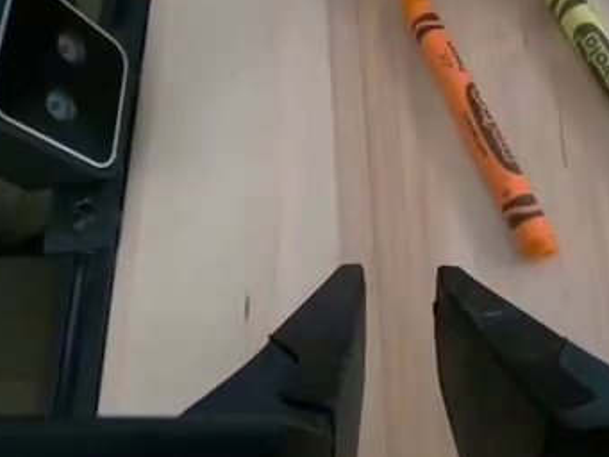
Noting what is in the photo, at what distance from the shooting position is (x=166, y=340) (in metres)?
0.164

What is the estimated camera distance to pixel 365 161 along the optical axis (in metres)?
0.160

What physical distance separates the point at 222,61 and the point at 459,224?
94 mm

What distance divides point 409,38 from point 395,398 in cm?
10.1

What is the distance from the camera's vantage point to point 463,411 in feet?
0.291

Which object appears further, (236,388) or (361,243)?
(361,243)

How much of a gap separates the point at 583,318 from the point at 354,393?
0.076 m

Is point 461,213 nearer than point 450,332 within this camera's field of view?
No

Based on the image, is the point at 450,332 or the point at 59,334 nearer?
the point at 450,332

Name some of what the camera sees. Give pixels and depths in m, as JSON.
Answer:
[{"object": "orange crayon", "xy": [481, 124], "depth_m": 0.148}]

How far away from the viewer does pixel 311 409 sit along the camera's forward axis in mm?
60

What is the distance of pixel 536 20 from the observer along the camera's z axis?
15.5cm

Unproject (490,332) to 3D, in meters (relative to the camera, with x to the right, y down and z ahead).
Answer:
(0.025, 0.014, 0.078)

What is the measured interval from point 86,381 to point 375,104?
4.38 inches

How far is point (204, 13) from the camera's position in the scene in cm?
19.8

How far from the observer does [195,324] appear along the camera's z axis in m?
0.163

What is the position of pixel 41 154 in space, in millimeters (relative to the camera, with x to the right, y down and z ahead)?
(-67, -19, 156)

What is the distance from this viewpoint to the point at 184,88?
19.0cm
